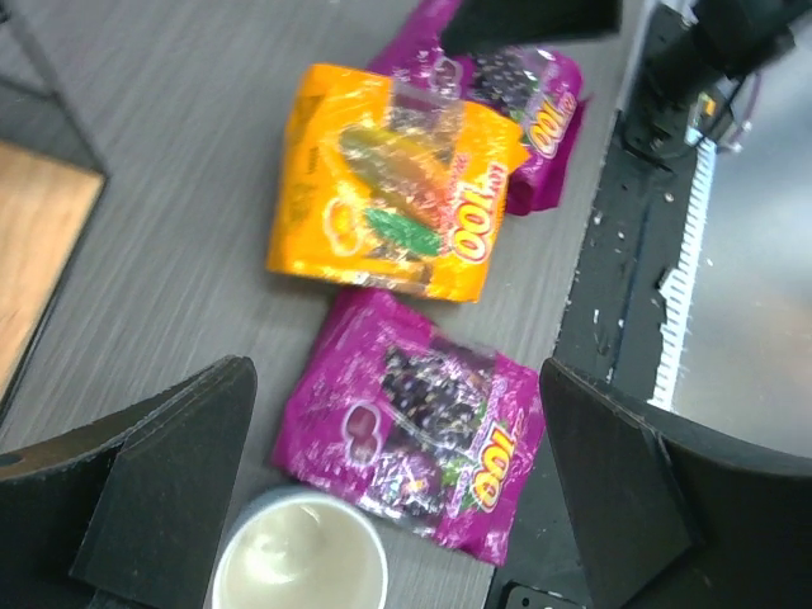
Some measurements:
1. is the purple candy bag over 300 mm wide
no
2. Give me the range from the camera to the purple candy bag. Report lengths in mm. Number only.
304
